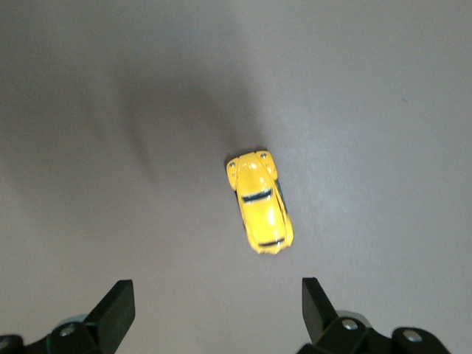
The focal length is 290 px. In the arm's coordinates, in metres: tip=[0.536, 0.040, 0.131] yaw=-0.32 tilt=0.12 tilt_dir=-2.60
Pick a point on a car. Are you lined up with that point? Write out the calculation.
Car: pixel (259, 200)
Going straight down, the gripper lands at: (236, 210)
Gap right in the picture: about 0.023 m
Gap up in the picture: about 0.022 m
Picture right, in the arm's axes = (cos(yaw), sin(yaw)) = (cos(-0.32), sin(-0.32)) = (0.949, -0.315)
Picture up, in the arm's axes = (-sin(yaw), cos(yaw)) = (0.315, 0.949)
Move = gap right * picture right + gap up * picture up = 0.023 * (0.949, -0.315) + 0.022 * (0.315, 0.949) = (0.029, 0.014) m
Goal = tip + move = (0.536, 0.040) + (0.029, 0.014) = (0.565, 0.054) m
Distance to move = sqrt(0.029^2 + 0.014^2) = 0.032 m
Lined up (within 0.02 m)? 0.032 >= 0.02, so no
